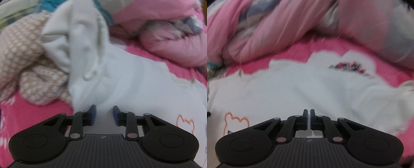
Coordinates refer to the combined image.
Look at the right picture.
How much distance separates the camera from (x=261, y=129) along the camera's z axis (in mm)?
68

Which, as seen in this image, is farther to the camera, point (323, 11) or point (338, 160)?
point (323, 11)

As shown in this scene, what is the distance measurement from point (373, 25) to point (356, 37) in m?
0.067

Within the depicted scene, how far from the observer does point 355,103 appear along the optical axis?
0.538ft

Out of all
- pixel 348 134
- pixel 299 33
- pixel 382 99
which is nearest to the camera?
pixel 348 134

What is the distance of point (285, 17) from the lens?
0.690 feet

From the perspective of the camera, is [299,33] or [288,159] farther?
[299,33]

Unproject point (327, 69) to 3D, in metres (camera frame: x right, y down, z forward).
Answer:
(0.041, -0.041, 0.214)

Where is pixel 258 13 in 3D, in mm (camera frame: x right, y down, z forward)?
(-171, -250, 215)

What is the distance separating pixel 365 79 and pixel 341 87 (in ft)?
0.209

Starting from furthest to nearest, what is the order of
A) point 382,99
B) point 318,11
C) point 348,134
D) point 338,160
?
point 318,11
point 382,99
point 348,134
point 338,160

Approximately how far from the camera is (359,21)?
0.180 metres

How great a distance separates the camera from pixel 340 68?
0.211 metres

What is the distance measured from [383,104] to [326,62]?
0.528ft

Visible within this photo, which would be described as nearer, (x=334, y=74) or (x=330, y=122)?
(x=330, y=122)

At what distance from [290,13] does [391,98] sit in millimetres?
329

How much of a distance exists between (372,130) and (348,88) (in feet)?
0.433

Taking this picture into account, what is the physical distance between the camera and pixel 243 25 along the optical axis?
22.8cm

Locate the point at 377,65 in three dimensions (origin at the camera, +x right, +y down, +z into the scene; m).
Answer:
(0.179, -0.060, 0.202)

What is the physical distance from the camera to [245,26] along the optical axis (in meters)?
0.232

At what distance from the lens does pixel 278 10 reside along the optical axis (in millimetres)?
201

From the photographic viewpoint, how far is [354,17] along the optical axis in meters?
0.183

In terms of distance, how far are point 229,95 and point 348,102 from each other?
0.324 m
